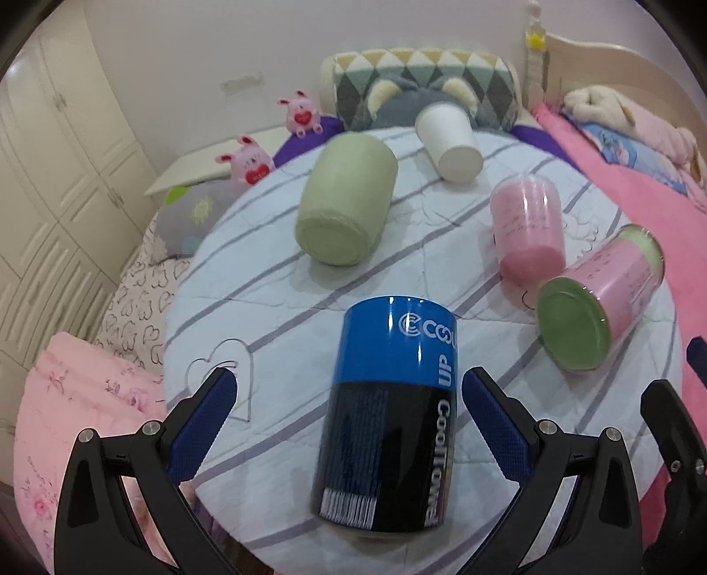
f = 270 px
[INFO] the spot at pixel <340, 186> observed depth: 8 inches.
[INFO] camera-nearest of the spot at pixel <544, 212> and the spot at pixel <483, 113>: The spot at pixel <544, 212>.
[INFO] line length the spot at pixel <204, 123> to the spot at pixel <299, 132>: 35 inches.
[INFO] farther item, the spot at pixel <515, 159> vs the spot at pixel <204, 123>: The spot at pixel <204, 123>.
[INFO] farther item, the spot at pixel <299, 132> vs the spot at pixel <229, 153>: The spot at pixel <299, 132>.
[INFO] Euclidean the spot at pixel <544, 212>–the spot at pixel <515, 159>: 8 inches.
[INFO] line length the spot at pixel <340, 186> to the spot at pixel <483, 113>: 33 inches.
